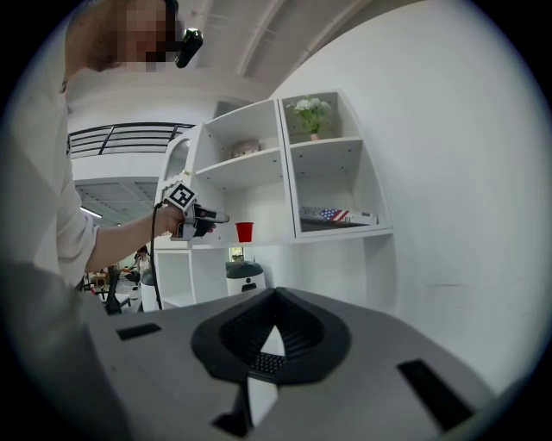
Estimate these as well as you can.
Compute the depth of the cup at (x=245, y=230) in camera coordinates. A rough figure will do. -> 0.48 meters
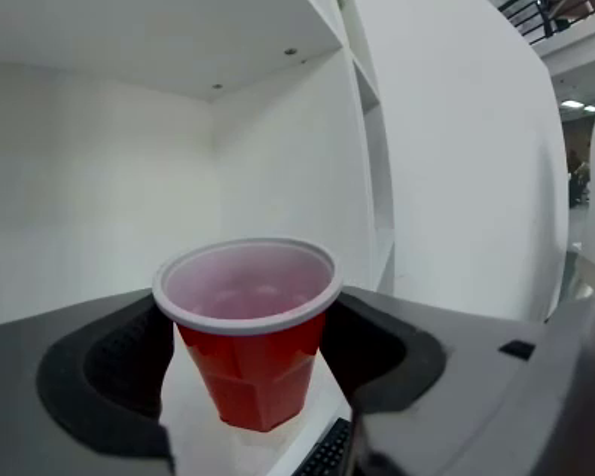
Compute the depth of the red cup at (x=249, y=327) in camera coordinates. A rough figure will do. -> 0.06 meters
